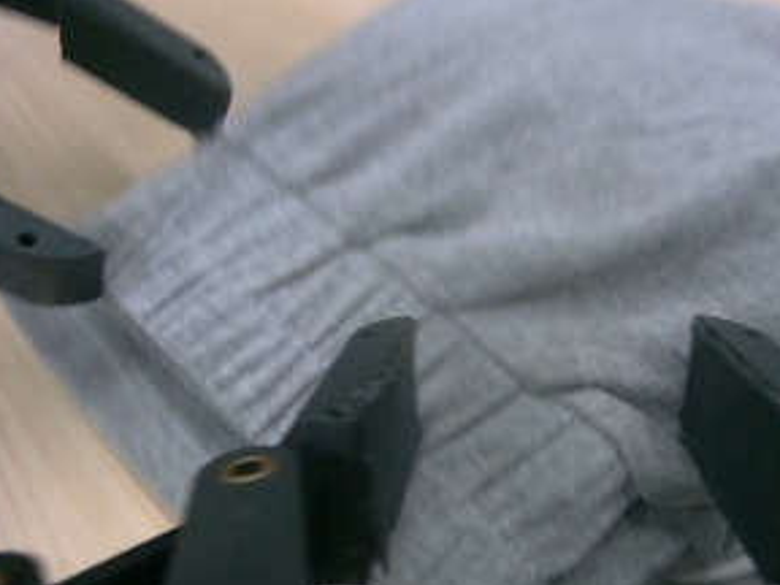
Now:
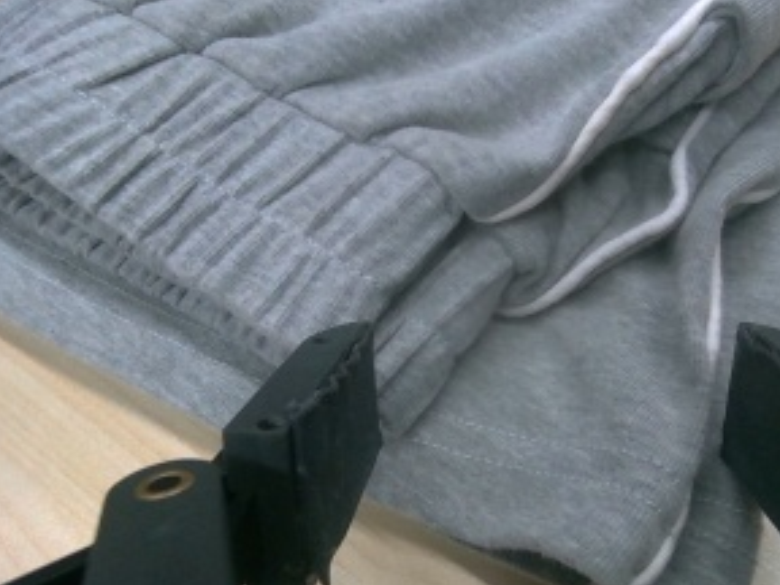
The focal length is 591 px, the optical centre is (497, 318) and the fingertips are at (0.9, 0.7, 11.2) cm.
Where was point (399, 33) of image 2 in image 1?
[584, 265]
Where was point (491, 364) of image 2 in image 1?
out of view
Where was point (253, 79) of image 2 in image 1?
[421, 292]
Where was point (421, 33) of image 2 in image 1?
[608, 267]
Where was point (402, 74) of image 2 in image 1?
[583, 314]
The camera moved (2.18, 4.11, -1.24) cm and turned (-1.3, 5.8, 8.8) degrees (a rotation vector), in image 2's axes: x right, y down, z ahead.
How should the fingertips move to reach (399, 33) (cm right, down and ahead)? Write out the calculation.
Same point in image 1: (584, 265)
Lens distortion: small
Without the rotation = (584, 265) rotated by (1.3, -5.8, -8.8) degrees = (514, 244)
Disparity in y = 244 − 33 = 211 px
Pixels from centre = 244 − 318 = -74 px
Depth = (focal length × move down − pixels from centre × move ahead) ÷ disparity = (591 × 4.11 − (-74) × (-1.24)) ÷ 211 = (2429.01 − 91.76) ÷ 211 = 2337.25 ÷ 211 = 11.1 cm
Right of the camera = (x − centre x) × depth ÷ focal length = (399 − 497) × 11.1 ÷ 591 = -1.8 cm
Down from the camera = (y − centre y) × depth ÷ focal length = (33 − 318) × 11.1 ÷ 591 = -5.4 cm
From the fingertips = (right, down, depth) − fingertips = (-1.8, -5.4, 11.1) − (0.9, 0.7, 11.2) = (-2.7, -6.1, -0.1) cm
Between the fingers? no
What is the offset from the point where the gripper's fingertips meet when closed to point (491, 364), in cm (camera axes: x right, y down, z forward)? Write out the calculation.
Same point in image 1: out of view, so can't triangulate
Depth ≈ 10.4 cm
Right of the camera = (x − centre x) × depth ÷ focal length = (491 − 497) × 10.4 ÷ 591 = -0.1 cm
Down from the camera = (y − centre y) × depth ÷ focal length = (364 − 318) × 10.4 ÷ 591 = 0.8 cm
From the fingertips = (right, down, depth) − fingertips = (-0.1, 0.8, 10.4) − (0.9, 0.7, 11.2) = (-1.0, 0.1, -0.8) cm
Between the fingers? yes
